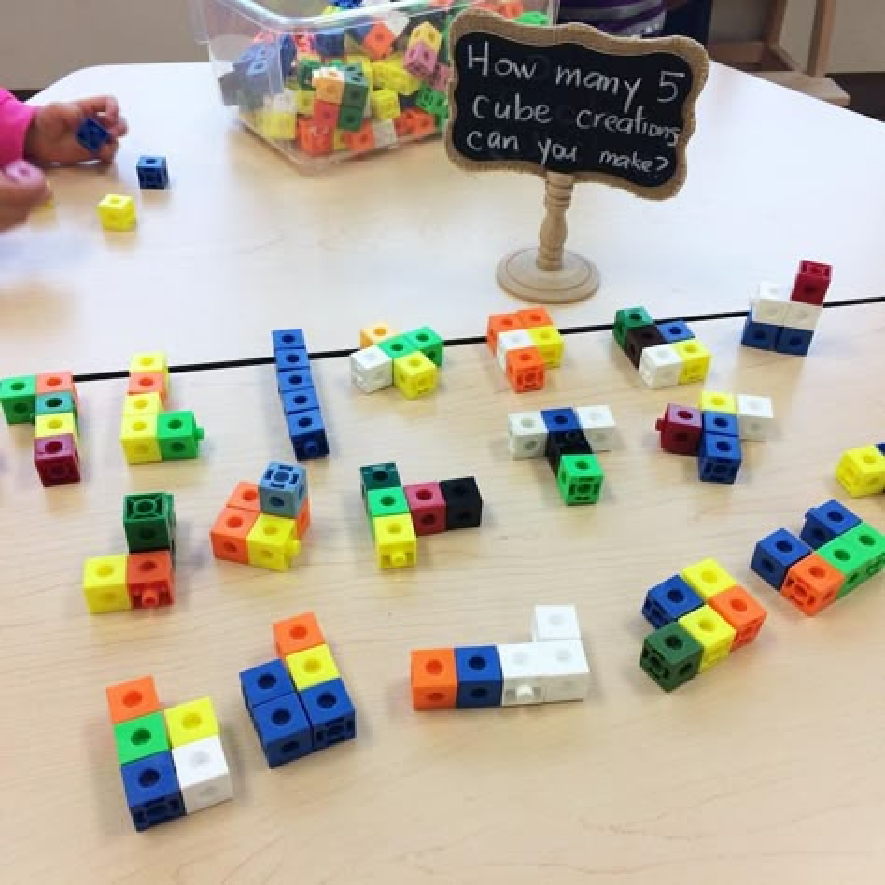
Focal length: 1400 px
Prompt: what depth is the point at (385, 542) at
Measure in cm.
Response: It's about 65.3 centimeters away.

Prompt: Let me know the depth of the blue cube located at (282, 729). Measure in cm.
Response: That's 57.5 centimeters.

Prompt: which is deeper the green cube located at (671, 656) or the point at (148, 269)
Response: I think the point at (148, 269).

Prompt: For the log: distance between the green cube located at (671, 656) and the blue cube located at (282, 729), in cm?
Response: It comes to 16.9 centimeters.

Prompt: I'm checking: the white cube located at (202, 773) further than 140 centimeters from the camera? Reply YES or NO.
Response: NO

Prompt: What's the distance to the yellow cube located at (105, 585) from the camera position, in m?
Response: 0.629 meters or so.

